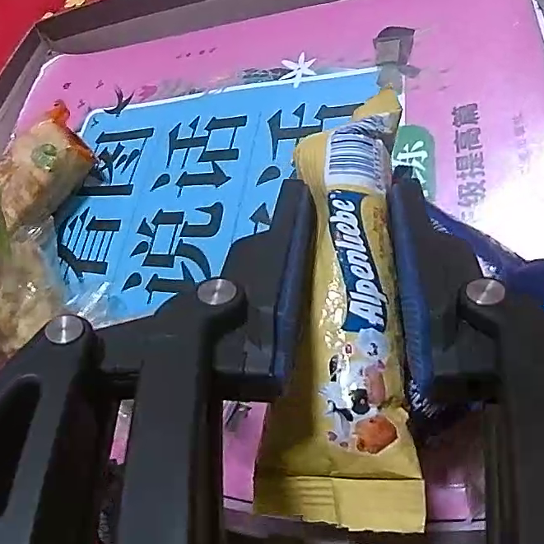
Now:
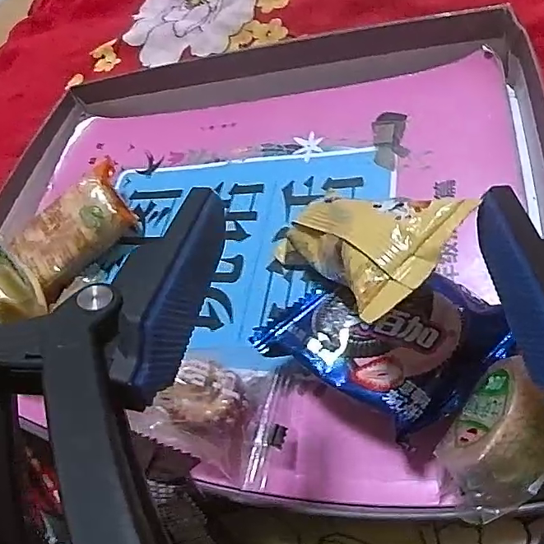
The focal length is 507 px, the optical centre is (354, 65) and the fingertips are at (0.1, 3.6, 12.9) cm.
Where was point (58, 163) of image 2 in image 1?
[22, 107]
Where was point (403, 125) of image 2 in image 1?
[411, 41]
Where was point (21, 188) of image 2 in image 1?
out of view
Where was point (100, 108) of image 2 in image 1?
[67, 44]
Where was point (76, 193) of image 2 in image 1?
[30, 136]
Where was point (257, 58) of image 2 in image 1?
out of view
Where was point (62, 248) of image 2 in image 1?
[15, 199]
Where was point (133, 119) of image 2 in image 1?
[102, 54]
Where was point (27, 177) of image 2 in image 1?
out of view
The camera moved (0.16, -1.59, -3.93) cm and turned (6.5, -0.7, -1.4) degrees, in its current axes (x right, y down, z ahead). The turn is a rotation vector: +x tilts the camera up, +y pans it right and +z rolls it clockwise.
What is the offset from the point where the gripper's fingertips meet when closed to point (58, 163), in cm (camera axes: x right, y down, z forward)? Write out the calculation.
In image 1: (22, 107)
Lens distortion: too large to triangulate
Estimated depth ≈ 29.7 cm
Right of the camera ≈ -20.2 cm
Down from the camera ≈ 6.7 cm
Offset = (right, down, depth) - fingertips = (-20.2, 6.7, 29.7) - (0.1, 3.6, 12.9) = (-20.3, 3.1, 16.8) cm
Between the fingers? no
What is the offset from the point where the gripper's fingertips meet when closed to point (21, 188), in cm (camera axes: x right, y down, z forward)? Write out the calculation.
In image 1: out of view, so can't triangulate
Estimated depth ≈ 26.6 cm
Right of the camera ≈ -21.3 cm
Down from the camera ≈ 7.9 cm
Offset = (right, down, depth) - fingertips = (-21.3, 7.9, 26.6) - (0.1, 3.6, 12.9) = (-21.4, 4.3, 13.7) cm
Between the fingers? no
